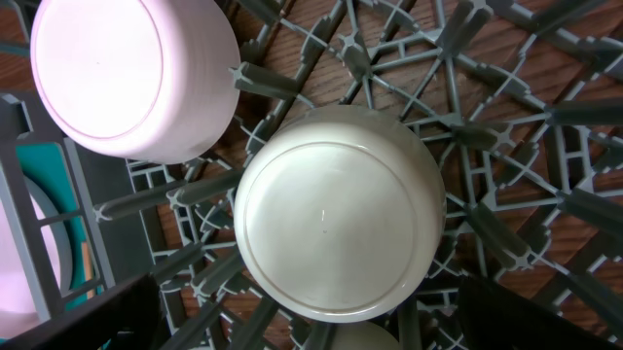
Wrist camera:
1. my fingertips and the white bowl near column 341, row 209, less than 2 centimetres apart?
nope
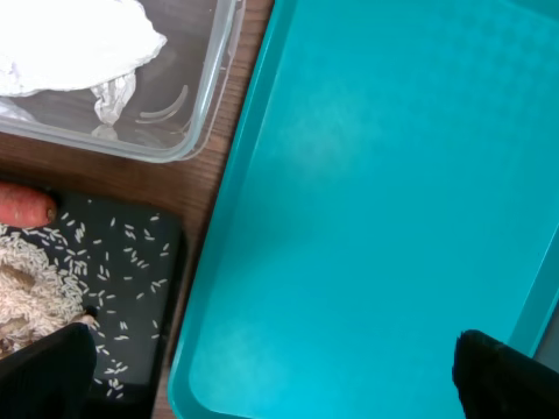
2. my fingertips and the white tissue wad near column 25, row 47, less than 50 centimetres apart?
yep
